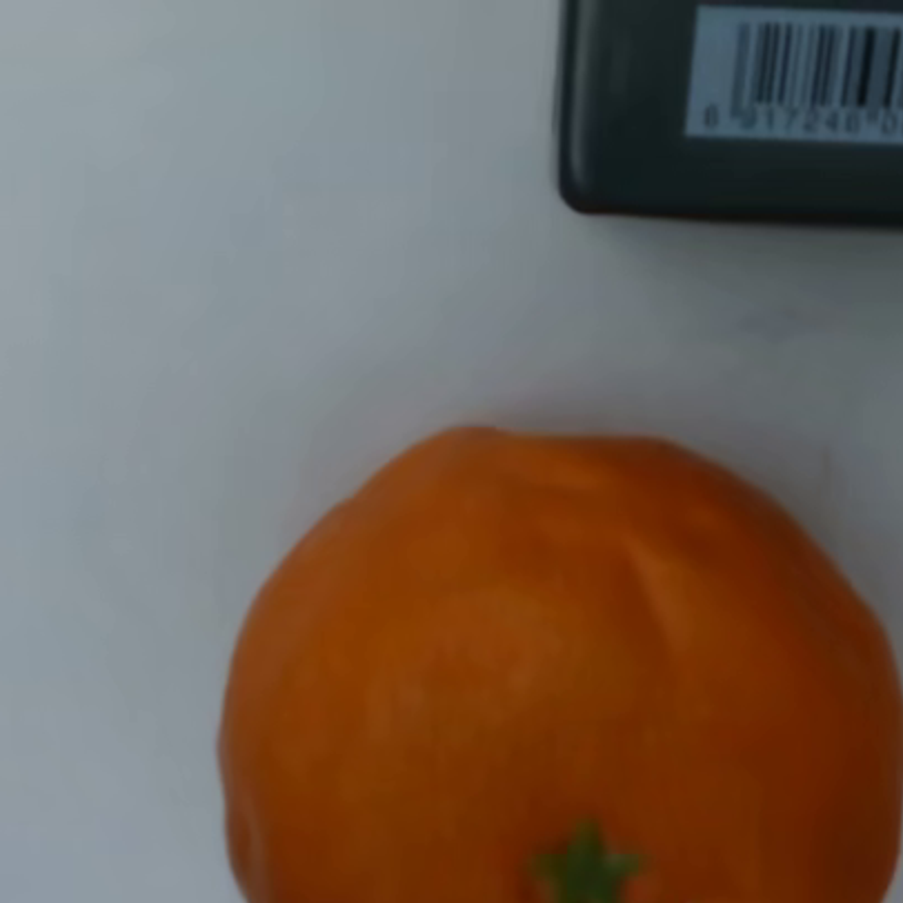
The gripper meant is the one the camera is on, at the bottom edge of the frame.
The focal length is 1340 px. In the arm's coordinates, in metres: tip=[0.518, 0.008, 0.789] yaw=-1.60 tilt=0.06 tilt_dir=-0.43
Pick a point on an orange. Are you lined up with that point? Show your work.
Orange: pixel (559, 737)
Spot straight below the gripper: (470, 825)
Error right in the image ≈ 0.009 m
Error up in the image ≈ 0.008 m
Image right, in the arm's axes = (cos(yaw), sin(yaw)) = (cos(-1.60), sin(-1.60)) = (-0.029, -1.000)
Image up, in the arm's axes = (-sin(yaw), cos(yaw)) = (1.000, -0.029)
Move = error right · image right + error up · image up = 0.009 · (-0.029, -1.000) + 0.008 · (1.000, -0.029) = (0.008, -0.009) m
Target = tip + move = (0.518, 0.008) + (0.008, -0.009) = (0.526, -0.001) m
Length of the move = √(0.008² + (-0.009)²) = 0.012 m
Lined up (within 0.02 m)? 0.012 < 0.02, so yes
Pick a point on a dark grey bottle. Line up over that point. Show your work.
Dark grey bottle: pixel (826, 114)
Spot straight below the gripper: (470, 825)
Error right in the image ≈ 0.039 m
Error up in the image ≈ 0.064 m
Image right, in the arm's axes = (cos(yaw), sin(yaw)) = (cos(-1.60), sin(-1.60)) = (-0.029, -1.000)
Image up, in the arm's axes = (-sin(yaw), cos(yaw)) = (1.000, -0.029)
Move = error right · image right + error up · image up = 0.039 · (-0.029, -1.000) + 0.064 · (1.000, -0.029) = (0.063, -0.041) m
Target = tip + move = (0.518, 0.008) + (0.063, -0.041) = (0.581, -0.033) m
Length of the move = √(0.063² + (-0.041)²) = 0.075 m
Already lined up (within 0.02 m)? 0.075 ≥ 0.02, so no
